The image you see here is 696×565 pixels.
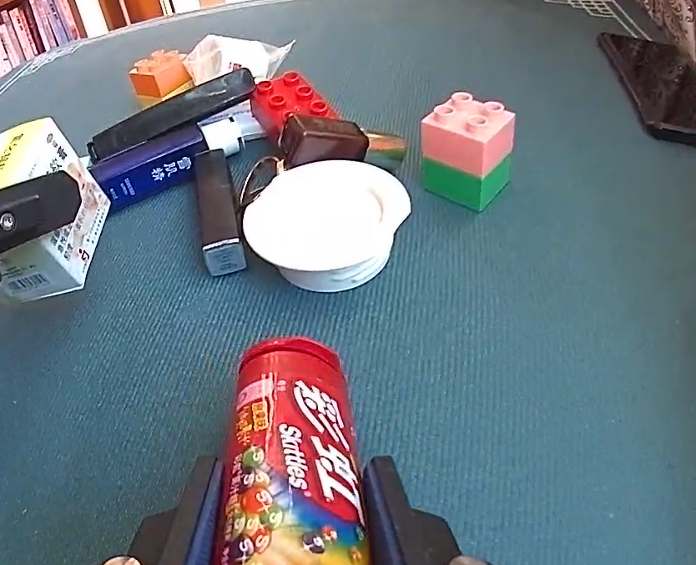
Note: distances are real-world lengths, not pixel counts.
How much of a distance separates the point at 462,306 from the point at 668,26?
42.5cm

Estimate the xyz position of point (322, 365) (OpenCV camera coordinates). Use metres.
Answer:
(-0.006, 0.021, 0.129)

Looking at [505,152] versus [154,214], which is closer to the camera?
[505,152]

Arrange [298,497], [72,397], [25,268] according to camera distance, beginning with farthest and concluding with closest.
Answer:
[72,397], [25,268], [298,497]

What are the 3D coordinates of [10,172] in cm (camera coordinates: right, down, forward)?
(-11.0, -4.0, 14.1)

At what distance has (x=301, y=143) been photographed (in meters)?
0.219

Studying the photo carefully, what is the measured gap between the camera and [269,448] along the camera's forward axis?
0.103 metres

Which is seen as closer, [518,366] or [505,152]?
[518,366]

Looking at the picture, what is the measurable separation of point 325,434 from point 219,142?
200 mm

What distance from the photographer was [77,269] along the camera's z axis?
16.7cm

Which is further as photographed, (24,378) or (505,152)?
(505,152)

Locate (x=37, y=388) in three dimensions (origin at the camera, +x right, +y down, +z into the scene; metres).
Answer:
(-0.130, 0.042, 0.184)

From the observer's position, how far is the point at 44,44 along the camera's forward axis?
1203mm

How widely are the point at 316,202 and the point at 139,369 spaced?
0.099 m

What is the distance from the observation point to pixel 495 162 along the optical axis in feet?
0.718

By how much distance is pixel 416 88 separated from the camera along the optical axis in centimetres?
32.2

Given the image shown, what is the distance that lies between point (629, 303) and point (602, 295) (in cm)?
1.2

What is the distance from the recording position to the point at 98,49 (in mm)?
513

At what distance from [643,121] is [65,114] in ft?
1.466

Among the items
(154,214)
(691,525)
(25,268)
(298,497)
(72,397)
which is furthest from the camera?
(154,214)

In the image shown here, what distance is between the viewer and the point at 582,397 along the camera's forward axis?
15.9 centimetres

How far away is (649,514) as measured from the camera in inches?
5.02

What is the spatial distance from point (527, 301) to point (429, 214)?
0.064 meters
